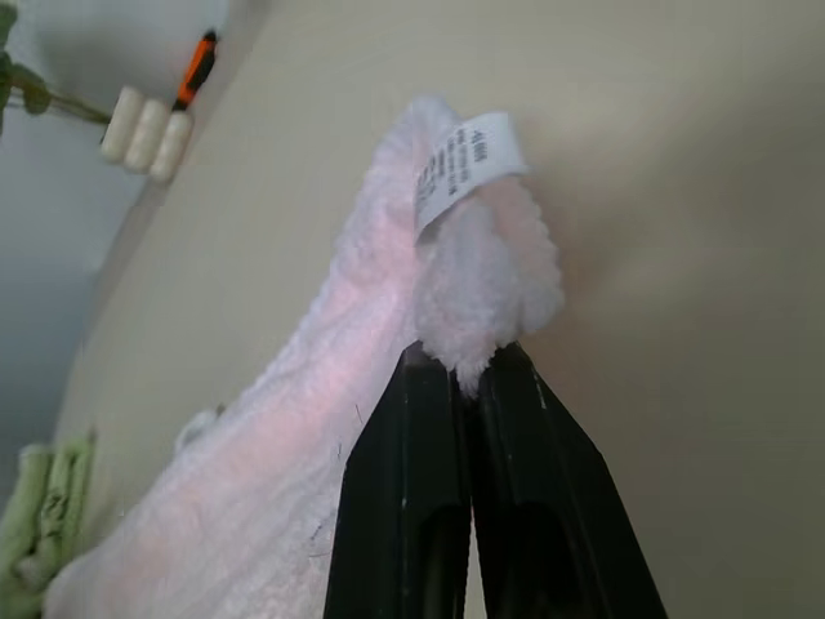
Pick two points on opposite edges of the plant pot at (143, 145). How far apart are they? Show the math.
True span ~ 9.3 cm
Edges: (132, 171), (162, 101)
Span in the image = sqrt((162 - 132)**2 + (171 - 101)**2) = 76 px
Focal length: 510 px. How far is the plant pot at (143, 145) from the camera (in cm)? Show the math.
Depth = focal length * true span / span in the image = 510 * 9.3 / 76 = 62.4 cm
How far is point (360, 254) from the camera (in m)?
0.149
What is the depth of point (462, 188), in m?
0.097
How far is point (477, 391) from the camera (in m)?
0.071
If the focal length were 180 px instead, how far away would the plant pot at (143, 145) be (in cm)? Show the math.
Depth = focal length * true span / span in the image = 180 * 9.3 / 76 = 22.0 cm
